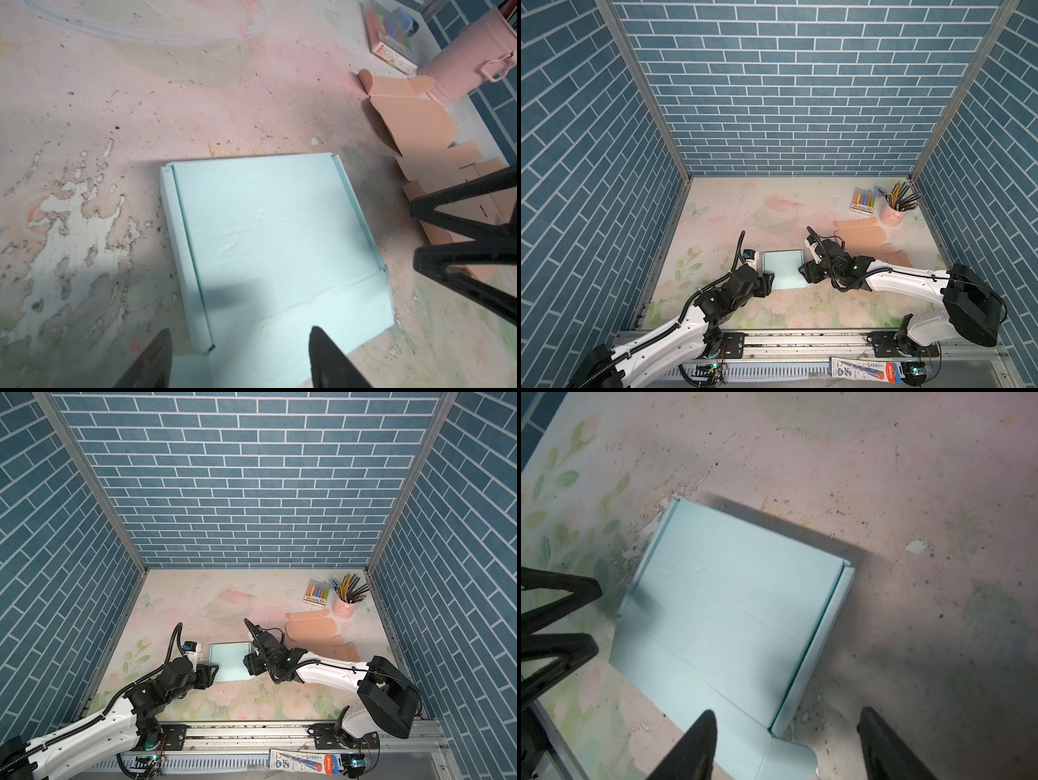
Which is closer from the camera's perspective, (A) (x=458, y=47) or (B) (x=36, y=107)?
(B) (x=36, y=107)

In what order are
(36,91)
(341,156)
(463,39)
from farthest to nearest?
(463,39) → (341,156) → (36,91)

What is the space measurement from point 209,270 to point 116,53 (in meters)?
0.208

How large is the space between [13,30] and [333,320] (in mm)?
316

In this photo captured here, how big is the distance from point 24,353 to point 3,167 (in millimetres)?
108

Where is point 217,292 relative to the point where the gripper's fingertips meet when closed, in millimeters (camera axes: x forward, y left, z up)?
(27, 14, 7)

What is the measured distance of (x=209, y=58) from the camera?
24.9 centimetres

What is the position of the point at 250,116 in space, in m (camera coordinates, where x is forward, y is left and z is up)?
(0.241, 0.011, 0.077)

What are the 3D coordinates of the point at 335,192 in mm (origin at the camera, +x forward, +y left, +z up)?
(193, -64, 0)

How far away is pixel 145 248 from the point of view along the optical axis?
0.146 metres

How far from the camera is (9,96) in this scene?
146mm

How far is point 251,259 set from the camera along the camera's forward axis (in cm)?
13.2

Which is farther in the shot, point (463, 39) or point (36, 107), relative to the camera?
point (463, 39)

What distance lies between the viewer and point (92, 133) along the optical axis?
161mm

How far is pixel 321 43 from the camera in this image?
373mm

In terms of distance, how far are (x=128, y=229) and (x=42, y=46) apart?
0.161 meters

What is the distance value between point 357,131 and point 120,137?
11.49 inches

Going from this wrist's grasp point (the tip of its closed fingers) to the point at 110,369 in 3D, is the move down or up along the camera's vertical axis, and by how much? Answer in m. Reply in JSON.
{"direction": "down", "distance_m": 0.038}

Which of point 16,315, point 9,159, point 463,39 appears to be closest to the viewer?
point 16,315

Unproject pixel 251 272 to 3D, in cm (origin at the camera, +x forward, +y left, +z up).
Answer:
(12.9, 0.5, -4.5)

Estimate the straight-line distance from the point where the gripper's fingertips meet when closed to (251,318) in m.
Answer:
0.031

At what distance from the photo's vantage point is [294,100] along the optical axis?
0.287 metres

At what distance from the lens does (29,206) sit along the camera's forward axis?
12.6 centimetres

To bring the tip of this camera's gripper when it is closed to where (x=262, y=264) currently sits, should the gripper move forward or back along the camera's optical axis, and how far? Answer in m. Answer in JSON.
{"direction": "forward", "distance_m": 0.045}

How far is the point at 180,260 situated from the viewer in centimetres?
11.7

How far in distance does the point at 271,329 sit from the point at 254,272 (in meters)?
0.031
